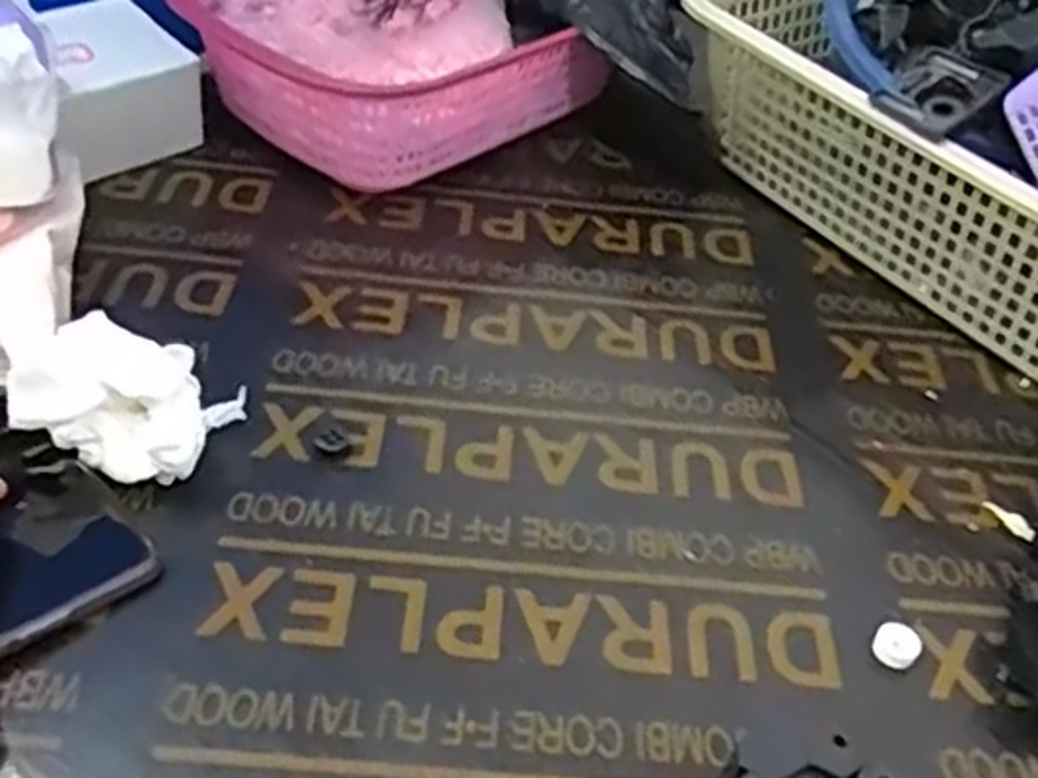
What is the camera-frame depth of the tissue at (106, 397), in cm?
47.9
